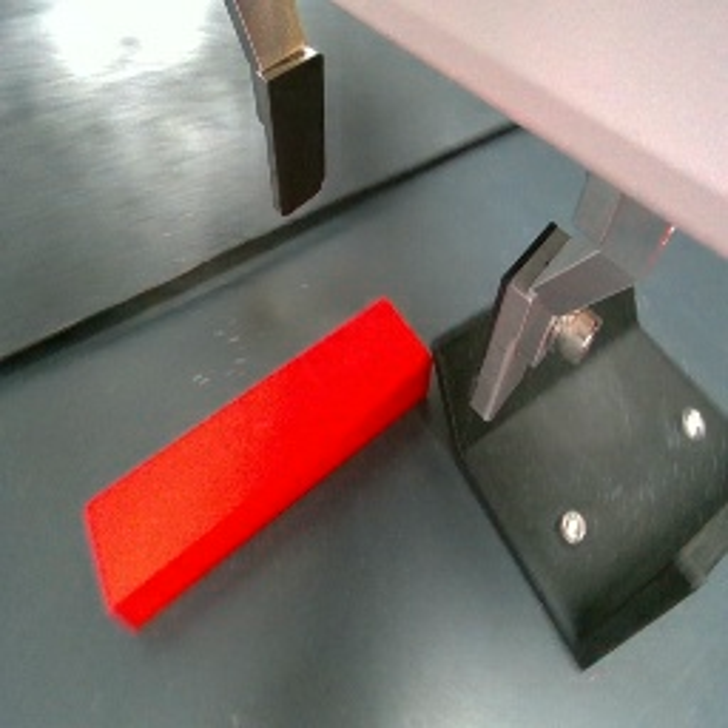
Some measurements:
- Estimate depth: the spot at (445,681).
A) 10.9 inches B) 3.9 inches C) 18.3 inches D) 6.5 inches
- D) 6.5 inches
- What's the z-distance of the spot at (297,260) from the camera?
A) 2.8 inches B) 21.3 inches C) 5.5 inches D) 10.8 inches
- D) 10.8 inches
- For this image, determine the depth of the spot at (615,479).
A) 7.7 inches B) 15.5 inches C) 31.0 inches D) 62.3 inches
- A) 7.7 inches
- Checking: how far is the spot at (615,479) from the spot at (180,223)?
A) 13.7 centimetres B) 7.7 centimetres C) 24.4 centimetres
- C) 24.4 centimetres
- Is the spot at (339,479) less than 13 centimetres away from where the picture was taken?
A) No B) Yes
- A) No
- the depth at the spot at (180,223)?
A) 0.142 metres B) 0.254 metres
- B) 0.254 metres
